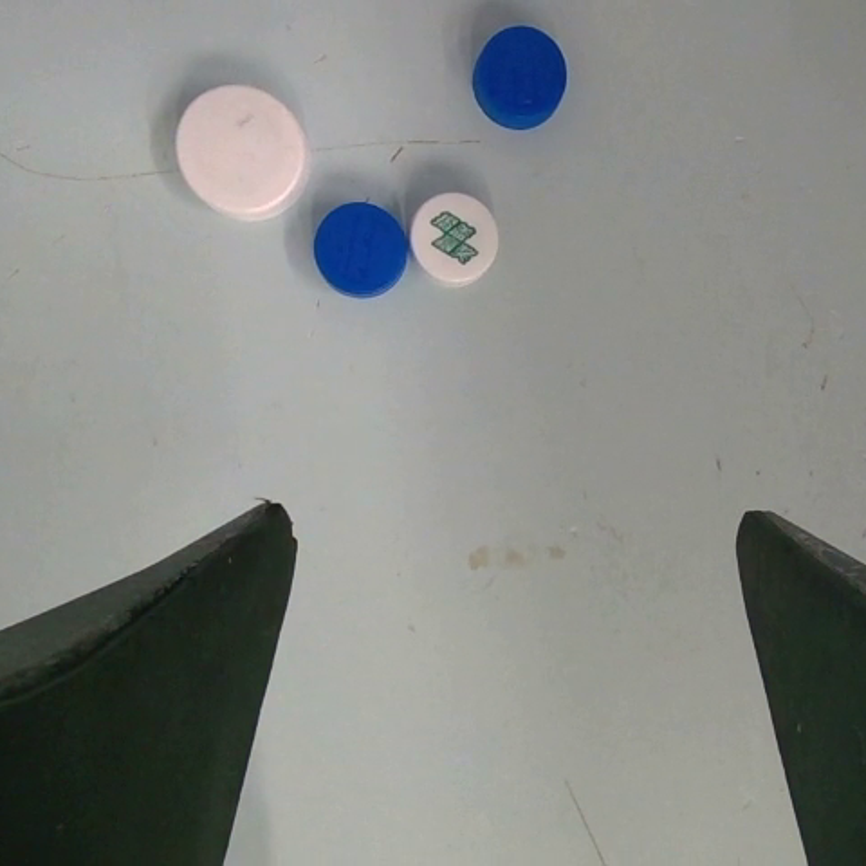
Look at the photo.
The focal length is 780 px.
In image coordinates, the white cap located at (x=242, y=145) lies on the following side of the gripper: left.
The horizontal direction the blue cap located at (x=518, y=71) must move in the image to reach the white cap located at (x=242, y=145) is left.
